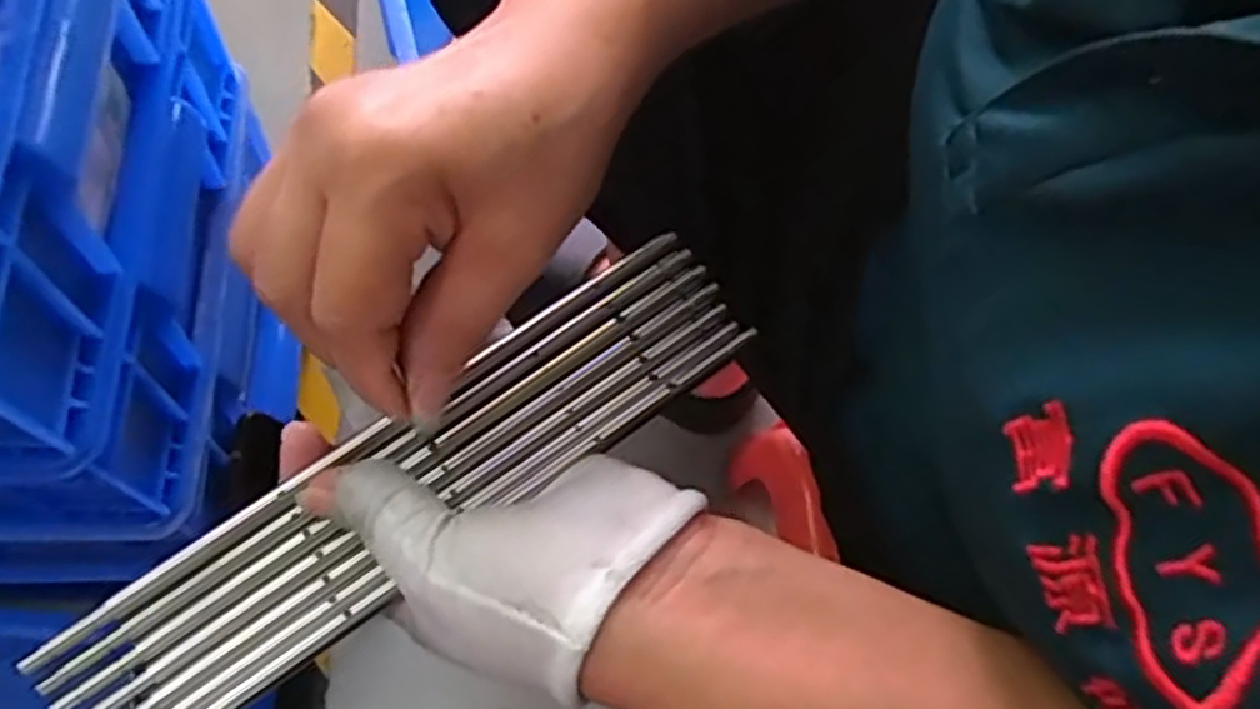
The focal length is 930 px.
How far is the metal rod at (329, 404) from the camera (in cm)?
30.7
